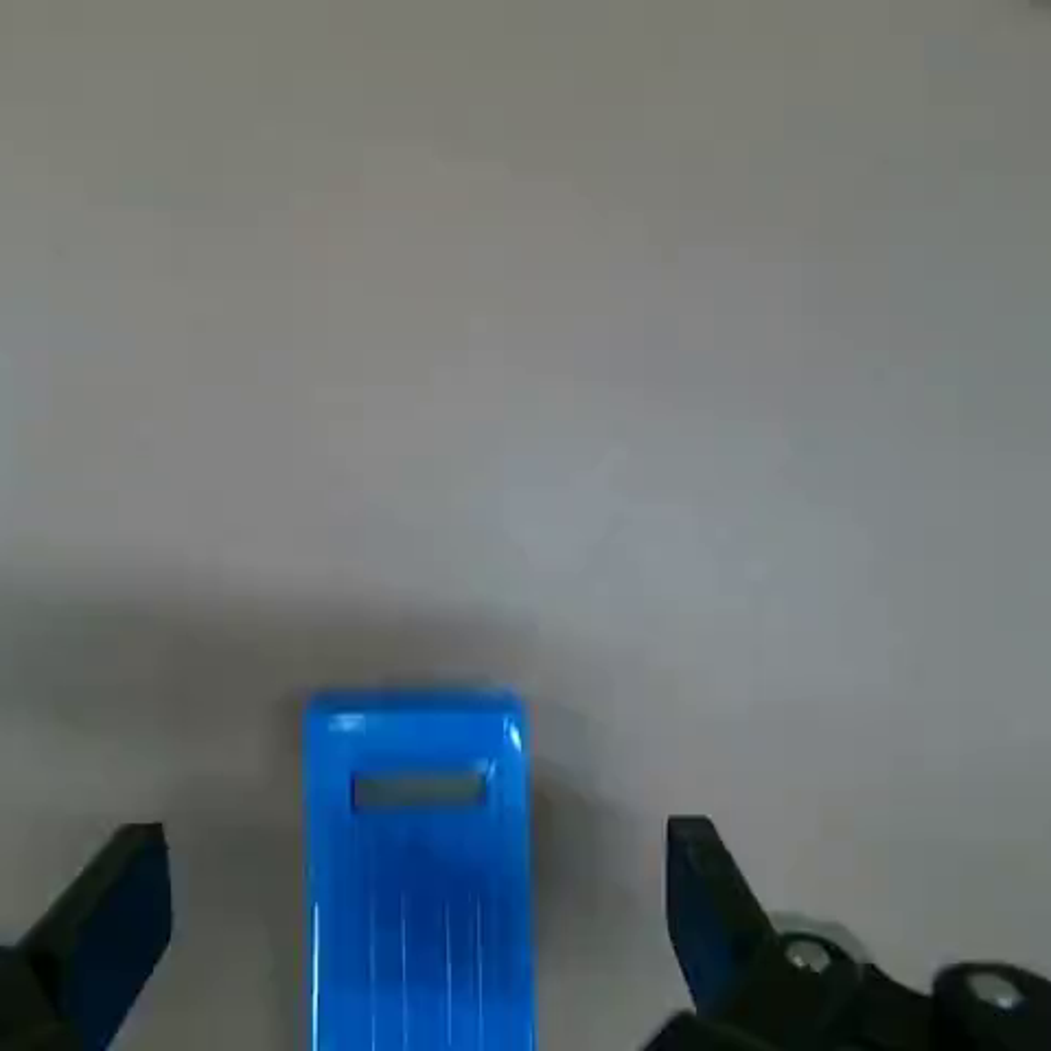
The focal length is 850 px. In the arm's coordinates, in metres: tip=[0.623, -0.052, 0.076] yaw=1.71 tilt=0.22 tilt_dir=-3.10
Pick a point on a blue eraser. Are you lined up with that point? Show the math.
Blue eraser: at (417, 865)
Going straight down, the gripper lands at: (430, 788)
Error right in the image ≈ -0.003 m
Error up in the image ≈ -0.017 m
Image right, in the arm's axes = (cos(yaw), sin(yaw)) = (cos(1.71), sin(1.71)) = (-0.139, 0.990)
Image up, in the arm's axes = (-sin(yaw), cos(yaw)) = (-0.990, -0.139)
Move = error right · image right + error up · image up = -0.003 · (-0.139, 0.990) + (-0.017) · (-0.990, -0.139) = (0.017, -0.001) m
New position = tip + move = (0.623, -0.052) + (0.017, -0.001) = (0.640, -0.053) m
Distance to move = √(0.017² + (-0.001)²) = 0.017 m
Lined up (within 0.02 m)? 0.017 < 0.02, so yes
